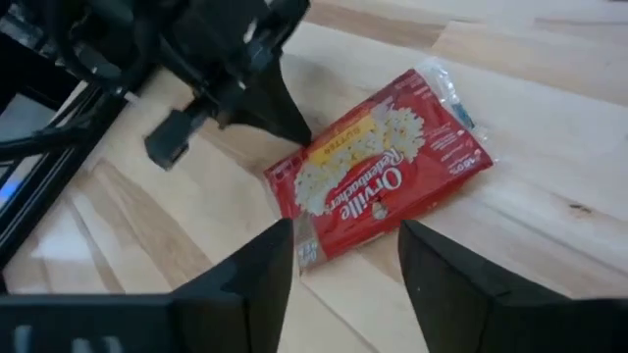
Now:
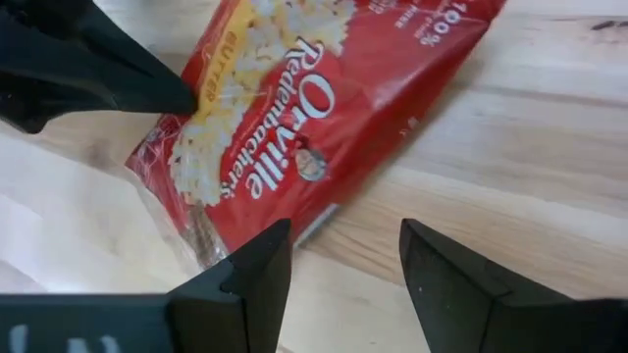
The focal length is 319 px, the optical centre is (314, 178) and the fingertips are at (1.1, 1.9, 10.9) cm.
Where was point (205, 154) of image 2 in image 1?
[318, 186]
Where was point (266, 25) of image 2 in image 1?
[379, 134]
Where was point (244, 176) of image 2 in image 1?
[340, 205]
